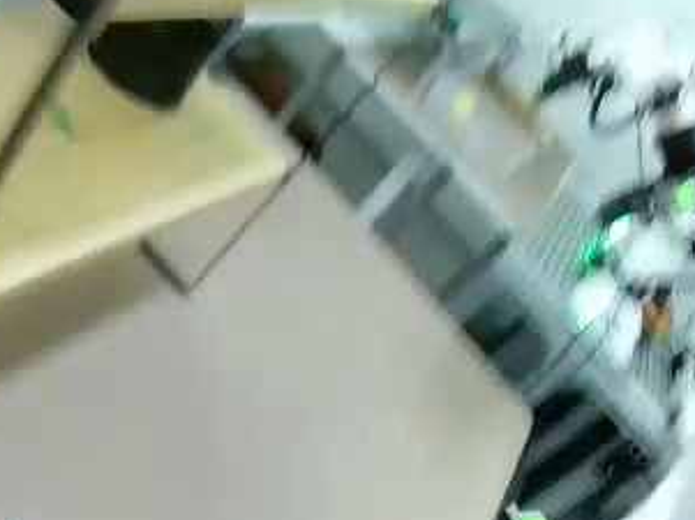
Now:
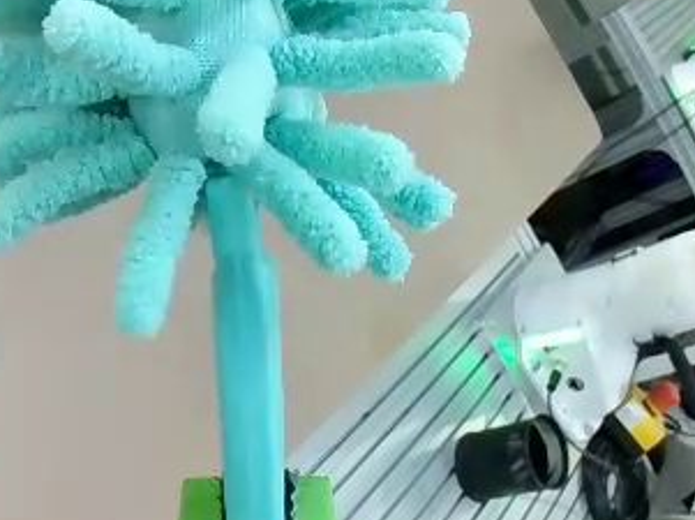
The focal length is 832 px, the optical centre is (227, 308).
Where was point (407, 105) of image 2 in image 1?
[335, 474]
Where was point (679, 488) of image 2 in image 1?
out of view
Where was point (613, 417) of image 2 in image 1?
out of view
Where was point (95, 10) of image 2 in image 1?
out of view
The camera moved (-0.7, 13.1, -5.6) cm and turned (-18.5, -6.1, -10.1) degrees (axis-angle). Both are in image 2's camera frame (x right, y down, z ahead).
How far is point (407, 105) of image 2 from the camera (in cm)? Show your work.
Same point in image 1: (335, 474)
Lens distortion: too large to triangulate
Depth ≈ 77.9 cm
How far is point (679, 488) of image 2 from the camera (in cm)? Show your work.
Same point in image 1: out of view, so can't triangulate
Depth ≈ 105.7 cm
